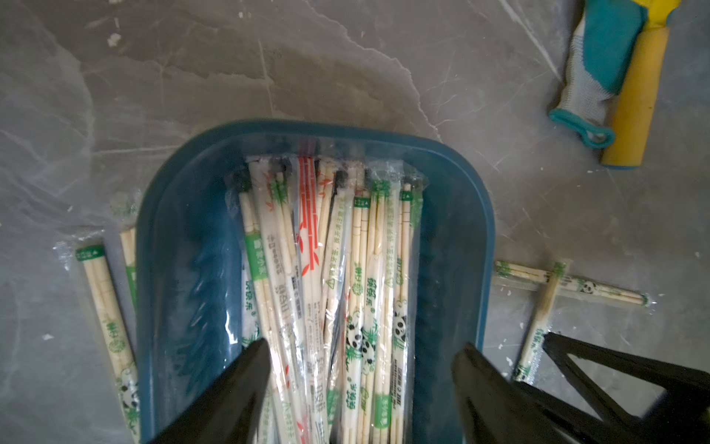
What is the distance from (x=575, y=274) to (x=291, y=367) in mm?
272

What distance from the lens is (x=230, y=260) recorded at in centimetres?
15.8

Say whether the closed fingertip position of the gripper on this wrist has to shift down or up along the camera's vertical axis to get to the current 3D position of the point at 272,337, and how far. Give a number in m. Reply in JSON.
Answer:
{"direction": "down", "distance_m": 0.022}

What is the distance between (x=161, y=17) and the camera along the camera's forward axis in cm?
13.7

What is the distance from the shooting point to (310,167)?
0.491 ft

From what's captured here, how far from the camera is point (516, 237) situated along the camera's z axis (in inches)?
8.57

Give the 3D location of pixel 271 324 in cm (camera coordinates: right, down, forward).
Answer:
(-5.4, 6.4, 15.8)

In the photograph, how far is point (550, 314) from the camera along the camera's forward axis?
0.234 m

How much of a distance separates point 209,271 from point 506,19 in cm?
26.9

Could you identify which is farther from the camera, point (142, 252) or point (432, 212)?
point (432, 212)

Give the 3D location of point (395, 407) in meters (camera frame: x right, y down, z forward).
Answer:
(0.028, 0.130, 0.179)

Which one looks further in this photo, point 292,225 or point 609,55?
point 609,55

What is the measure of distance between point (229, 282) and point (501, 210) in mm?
215

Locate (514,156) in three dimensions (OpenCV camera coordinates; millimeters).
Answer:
(132, -47, 207)

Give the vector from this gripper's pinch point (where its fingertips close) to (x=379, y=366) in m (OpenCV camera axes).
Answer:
(0.016, 0.049, 0.080)

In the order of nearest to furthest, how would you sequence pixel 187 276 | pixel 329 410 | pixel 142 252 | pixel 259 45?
pixel 142 252 → pixel 187 276 → pixel 259 45 → pixel 329 410

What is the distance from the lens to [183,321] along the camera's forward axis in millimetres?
123

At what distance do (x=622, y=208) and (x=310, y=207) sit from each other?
309mm

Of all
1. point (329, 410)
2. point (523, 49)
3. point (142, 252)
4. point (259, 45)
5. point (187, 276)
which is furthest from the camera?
point (523, 49)

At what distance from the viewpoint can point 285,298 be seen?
0.156 metres

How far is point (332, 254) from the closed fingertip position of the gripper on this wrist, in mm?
75

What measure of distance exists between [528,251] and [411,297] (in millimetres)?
127

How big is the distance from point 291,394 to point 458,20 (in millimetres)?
274

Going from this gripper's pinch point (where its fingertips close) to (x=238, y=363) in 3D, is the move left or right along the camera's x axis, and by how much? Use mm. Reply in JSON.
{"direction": "left", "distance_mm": 38}

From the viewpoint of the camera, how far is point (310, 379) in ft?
0.550

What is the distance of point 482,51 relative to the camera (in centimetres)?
18.9

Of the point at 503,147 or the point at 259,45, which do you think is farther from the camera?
the point at 503,147
